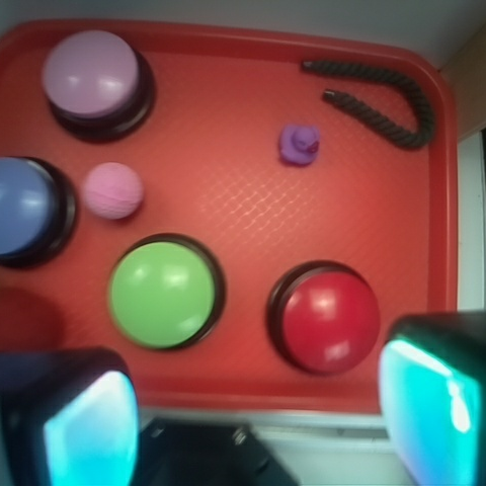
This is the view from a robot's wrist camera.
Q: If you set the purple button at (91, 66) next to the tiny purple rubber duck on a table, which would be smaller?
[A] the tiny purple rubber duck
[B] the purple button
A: [A]
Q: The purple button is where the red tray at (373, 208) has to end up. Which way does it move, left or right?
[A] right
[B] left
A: [B]
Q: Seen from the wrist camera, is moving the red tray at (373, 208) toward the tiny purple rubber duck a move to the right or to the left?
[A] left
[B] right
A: [A]
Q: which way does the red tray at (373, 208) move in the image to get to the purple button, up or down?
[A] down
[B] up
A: [B]
